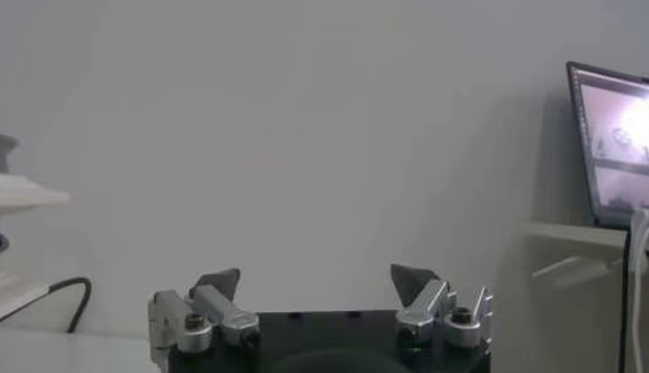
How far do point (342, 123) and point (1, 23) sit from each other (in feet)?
1.463

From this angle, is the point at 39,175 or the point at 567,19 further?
the point at 567,19

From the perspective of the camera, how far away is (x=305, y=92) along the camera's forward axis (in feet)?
1.856

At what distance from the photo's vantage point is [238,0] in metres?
0.544

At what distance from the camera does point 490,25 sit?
63.2cm

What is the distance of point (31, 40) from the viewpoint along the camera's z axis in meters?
0.489

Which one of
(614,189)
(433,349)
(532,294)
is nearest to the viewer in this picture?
(433,349)

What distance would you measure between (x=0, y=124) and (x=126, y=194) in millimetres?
171

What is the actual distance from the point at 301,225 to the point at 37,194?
0.365 meters

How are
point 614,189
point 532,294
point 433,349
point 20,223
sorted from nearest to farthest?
point 433,349, point 20,223, point 614,189, point 532,294

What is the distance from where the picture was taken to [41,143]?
0.494 metres

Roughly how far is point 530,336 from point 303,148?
0.448 metres

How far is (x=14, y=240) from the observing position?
489 millimetres

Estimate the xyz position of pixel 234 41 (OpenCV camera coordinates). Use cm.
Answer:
(-12.2, -19.4, 54.4)

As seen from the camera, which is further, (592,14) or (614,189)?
(592,14)

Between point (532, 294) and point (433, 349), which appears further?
point (532, 294)

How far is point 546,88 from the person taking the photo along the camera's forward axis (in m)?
0.652

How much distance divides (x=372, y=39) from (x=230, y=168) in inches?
10.71

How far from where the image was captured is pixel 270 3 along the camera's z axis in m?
0.554

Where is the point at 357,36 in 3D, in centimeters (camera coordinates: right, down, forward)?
(4.6, -21.2, 58.3)

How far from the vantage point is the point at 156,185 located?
1.718 ft

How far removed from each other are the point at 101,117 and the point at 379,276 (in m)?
0.430

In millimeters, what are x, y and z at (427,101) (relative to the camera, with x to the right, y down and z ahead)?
(149, -124, 606)
